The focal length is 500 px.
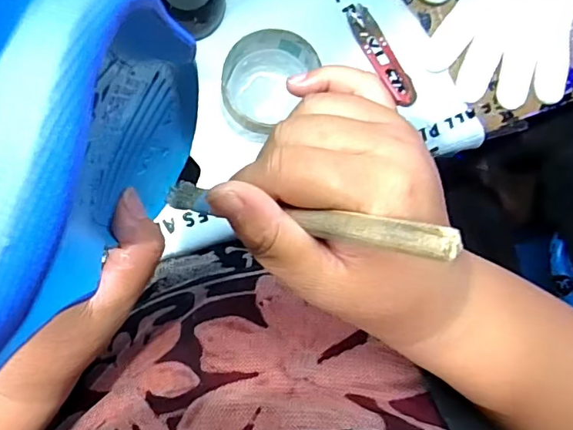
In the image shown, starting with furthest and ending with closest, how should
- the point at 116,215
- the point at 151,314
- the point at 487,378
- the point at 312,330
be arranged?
the point at 151,314 > the point at 312,330 > the point at 487,378 > the point at 116,215

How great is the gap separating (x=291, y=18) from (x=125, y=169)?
0.32 meters

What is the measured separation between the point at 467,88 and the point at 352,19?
122mm

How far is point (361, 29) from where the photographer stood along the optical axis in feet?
1.56

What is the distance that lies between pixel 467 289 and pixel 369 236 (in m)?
0.08

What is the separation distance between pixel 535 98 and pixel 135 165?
0.42 meters

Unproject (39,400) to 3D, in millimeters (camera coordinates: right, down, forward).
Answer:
(-114, 85, 216)

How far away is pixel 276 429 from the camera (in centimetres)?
23.8

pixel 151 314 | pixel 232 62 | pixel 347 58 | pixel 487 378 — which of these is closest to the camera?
pixel 487 378

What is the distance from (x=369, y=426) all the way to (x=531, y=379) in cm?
7.1

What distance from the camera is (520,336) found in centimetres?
23.3

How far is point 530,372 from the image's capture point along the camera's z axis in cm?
23.4

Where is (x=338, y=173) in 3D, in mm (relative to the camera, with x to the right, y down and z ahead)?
(17, -15, 185)

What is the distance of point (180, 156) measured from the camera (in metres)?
0.26

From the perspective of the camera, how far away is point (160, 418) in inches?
9.72

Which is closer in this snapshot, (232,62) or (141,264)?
(141,264)

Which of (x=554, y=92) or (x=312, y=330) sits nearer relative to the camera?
(x=312, y=330)

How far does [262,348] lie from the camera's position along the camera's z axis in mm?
274

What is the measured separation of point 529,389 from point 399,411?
57mm

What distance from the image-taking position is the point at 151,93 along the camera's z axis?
0.604 feet

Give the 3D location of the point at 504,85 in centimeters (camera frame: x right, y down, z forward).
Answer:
(19.5, -12.1, 49.4)

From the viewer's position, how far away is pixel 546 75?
1.636 ft

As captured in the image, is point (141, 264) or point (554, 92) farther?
point (554, 92)
